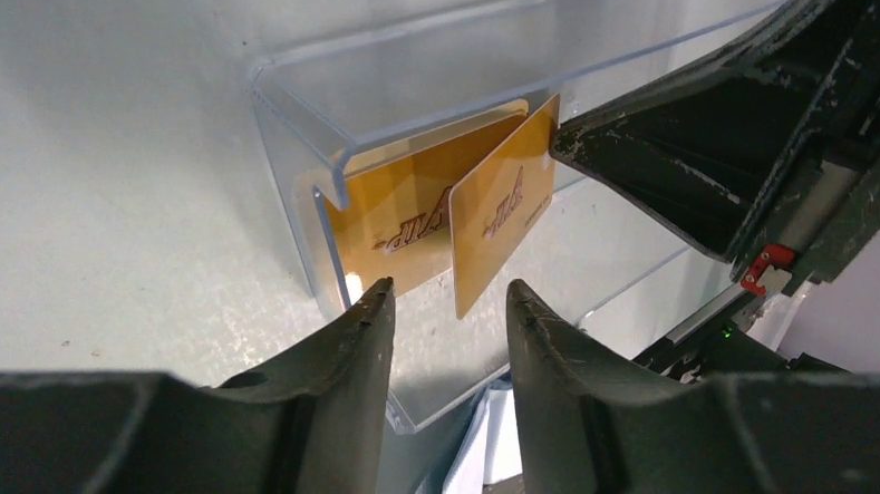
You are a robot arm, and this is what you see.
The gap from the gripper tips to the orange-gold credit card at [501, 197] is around 40 mm.
